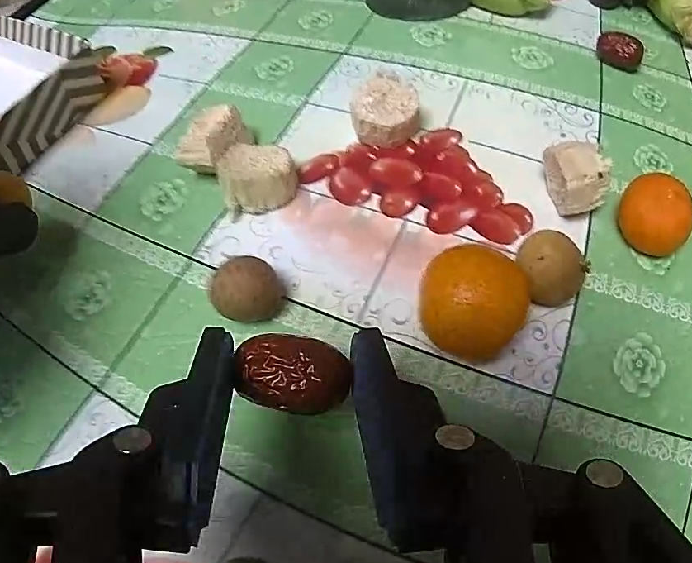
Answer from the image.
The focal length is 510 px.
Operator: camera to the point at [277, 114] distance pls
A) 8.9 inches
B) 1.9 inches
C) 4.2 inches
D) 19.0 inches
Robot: A)
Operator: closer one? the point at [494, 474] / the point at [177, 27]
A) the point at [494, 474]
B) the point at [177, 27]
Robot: A)
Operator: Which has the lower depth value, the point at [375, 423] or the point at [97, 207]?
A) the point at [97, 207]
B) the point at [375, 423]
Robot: B)
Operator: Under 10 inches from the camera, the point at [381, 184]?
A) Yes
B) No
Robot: A)
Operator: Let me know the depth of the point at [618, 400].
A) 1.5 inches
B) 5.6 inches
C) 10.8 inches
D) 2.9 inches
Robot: B)
